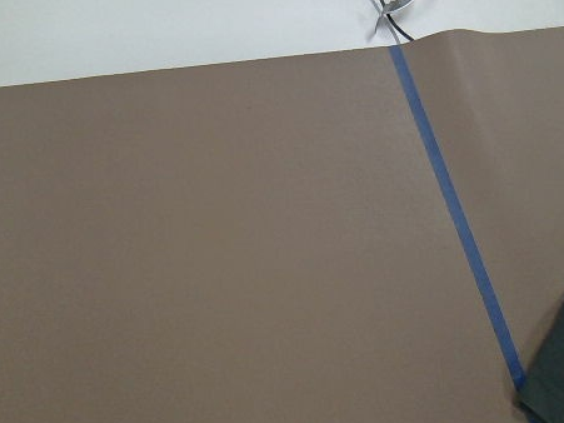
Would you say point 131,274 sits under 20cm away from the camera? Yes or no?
No
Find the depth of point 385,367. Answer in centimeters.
36.7cm
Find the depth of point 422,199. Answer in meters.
0.420m
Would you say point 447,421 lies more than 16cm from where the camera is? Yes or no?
Yes
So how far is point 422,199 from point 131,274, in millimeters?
208mm
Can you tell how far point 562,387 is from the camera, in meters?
0.373m
